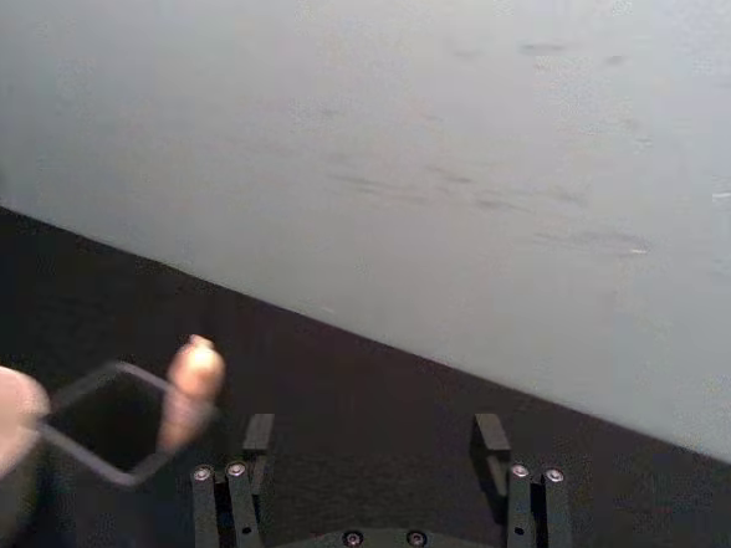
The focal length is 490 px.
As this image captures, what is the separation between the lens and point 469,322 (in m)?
0.464

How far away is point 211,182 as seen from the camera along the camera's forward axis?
544 millimetres

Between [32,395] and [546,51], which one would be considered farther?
[546,51]

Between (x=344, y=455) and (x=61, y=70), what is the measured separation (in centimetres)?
57.1

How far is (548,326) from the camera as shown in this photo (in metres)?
0.430

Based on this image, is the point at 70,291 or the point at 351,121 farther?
the point at 70,291

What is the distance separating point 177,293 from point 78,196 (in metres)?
0.249

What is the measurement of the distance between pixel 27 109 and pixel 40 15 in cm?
13.2

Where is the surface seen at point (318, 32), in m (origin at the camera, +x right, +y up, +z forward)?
(-0.041, 0.211, 0.426)

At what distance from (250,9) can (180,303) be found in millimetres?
306

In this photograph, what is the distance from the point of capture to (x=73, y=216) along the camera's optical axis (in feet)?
2.239

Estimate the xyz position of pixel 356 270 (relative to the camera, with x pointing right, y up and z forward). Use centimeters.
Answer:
(-1.0, 0.4, 50.0)

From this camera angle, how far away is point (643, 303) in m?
0.390

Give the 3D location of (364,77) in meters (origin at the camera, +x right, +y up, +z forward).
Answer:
(-0.001, 0.170, 0.422)

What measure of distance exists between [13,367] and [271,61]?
1.181 feet

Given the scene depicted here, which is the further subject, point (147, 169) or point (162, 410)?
point (147, 169)

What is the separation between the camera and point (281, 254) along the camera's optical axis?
1.758 ft

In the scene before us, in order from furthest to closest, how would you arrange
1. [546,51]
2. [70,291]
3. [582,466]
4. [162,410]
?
[70,291], [582,466], [546,51], [162,410]

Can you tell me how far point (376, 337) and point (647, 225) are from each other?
0.887 ft

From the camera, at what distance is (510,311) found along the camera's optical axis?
0.441 m

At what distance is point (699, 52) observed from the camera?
1.045ft

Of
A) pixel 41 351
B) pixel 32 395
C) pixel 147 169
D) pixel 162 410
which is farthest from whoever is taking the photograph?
pixel 147 169

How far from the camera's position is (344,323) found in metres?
0.531
